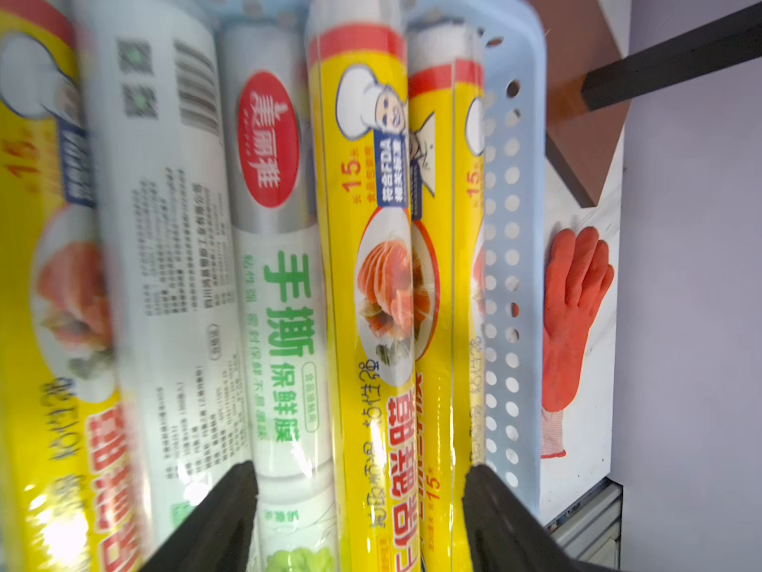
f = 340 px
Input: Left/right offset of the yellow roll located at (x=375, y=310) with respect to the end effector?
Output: Right: 0.4 centimeters
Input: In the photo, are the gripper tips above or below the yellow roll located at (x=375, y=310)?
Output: Below
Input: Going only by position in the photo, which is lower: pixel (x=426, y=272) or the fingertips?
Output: The fingertips
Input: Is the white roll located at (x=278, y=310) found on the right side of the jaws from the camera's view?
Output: No
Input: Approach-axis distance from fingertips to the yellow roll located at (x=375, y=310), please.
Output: 5.8 centimeters
